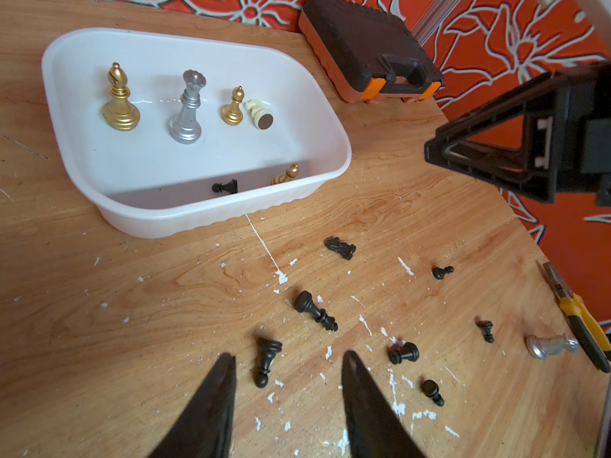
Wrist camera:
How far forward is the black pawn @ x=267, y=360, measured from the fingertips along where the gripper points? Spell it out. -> Seventy-three millimetres.
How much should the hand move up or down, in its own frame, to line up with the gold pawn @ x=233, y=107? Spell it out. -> Up fifty-five millimetres.
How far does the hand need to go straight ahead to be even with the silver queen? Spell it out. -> One hundred ninety-four millimetres.
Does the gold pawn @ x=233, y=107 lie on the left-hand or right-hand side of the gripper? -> Left.
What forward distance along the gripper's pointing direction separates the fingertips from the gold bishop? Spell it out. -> One hundred eighty-three millimetres.
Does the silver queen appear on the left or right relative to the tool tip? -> Left.
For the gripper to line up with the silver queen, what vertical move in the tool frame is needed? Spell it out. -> Up sixty millimetres.
